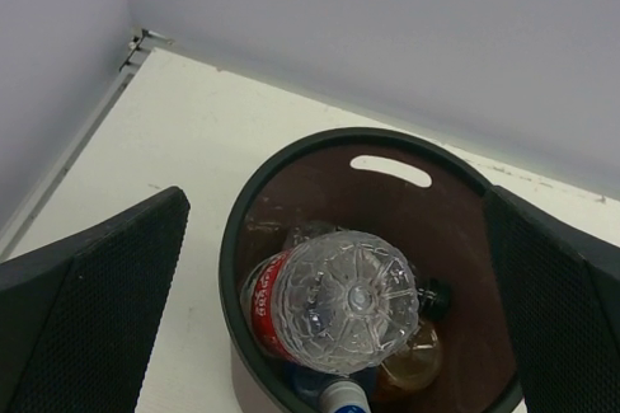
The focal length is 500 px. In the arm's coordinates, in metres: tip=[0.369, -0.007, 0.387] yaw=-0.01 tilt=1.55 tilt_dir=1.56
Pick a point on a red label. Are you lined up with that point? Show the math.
Red label: pixel (264, 303)
Spot straight below the gripper: (288, 321)
Offset right in the image ≈ -0.008 m
Offset up in the image ≈ 0.018 m
Image right, in the arm's axes = (cos(yaw), sin(yaw)) = (cos(-0.01), sin(-0.01)) = (1.000, -0.010)
Image up, in the arm's axes = (-sin(yaw), cos(yaw)) = (0.010, 1.000)
Move = offset right × image right + offset up × image up = -0.008 × (1.000, -0.010) + 0.018 × (0.010, 1.000) = (-0.008, 0.018) m
Goal = tip + move = (0.369, -0.007) + (-0.008, 0.018) = (0.361, 0.011) m
Length of the move = √((-0.008)² + 0.018²) = 0.01970 m
Lined up (within 0.02 m)? 0.01970 < 0.02, so yes
